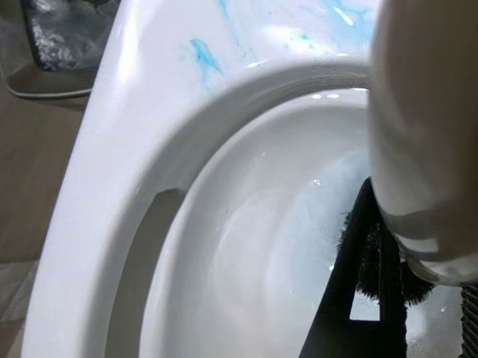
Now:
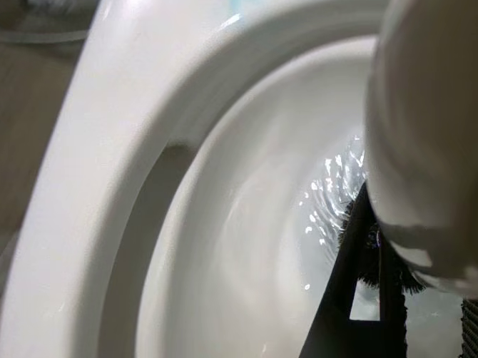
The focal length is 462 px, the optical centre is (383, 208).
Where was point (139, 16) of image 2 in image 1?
[129, 88]
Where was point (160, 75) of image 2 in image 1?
[148, 137]
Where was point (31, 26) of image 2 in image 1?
[43, 81]
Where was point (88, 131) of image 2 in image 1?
[90, 185]
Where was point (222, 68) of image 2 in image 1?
[200, 127]
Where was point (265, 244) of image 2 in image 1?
[253, 269]
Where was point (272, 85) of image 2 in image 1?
[247, 134]
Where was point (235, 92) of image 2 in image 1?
[215, 143]
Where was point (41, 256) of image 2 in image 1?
[55, 291]
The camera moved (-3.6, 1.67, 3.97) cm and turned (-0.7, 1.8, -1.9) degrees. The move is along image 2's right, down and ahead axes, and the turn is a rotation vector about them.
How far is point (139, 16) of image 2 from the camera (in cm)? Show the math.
Match in image 1: (129, 88)
Lens distortion: small
Without the rotation = (129, 88) rotated by (0.7, -1.8, 1.9) degrees = (113, 71)
Disparity in y = 71 − 16 = 55 px
Pixels from centre = 71 − 208 = -137 px
Depth = (focal length × move down − pixels from centre × move ahead) / disparity = (462 × 1.67 − (-137) × 3.97) / 55 = (771.54 − (-543.89)) / 55 = 1315.43 / 55 = 23.9 cm
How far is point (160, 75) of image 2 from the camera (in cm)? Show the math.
Match in image 1: (148, 137)
Lens distortion: small
Without the rotation = (148, 137) rotated by (0.7, -1.8, 1.9) degrees = (132, 122)
Disparity in y = 122 − 75 = 47 px
Pixels from centre = 122 − 208 = -86 px
Depth = (focal length × move down − pixels from centre × move ahead) / disparity = (462 × 1.67 − (-86) × 3.97) / 47 = (771.54 − (-341.42)) / 47 = 1112.96 / 47 = 23.7 cm
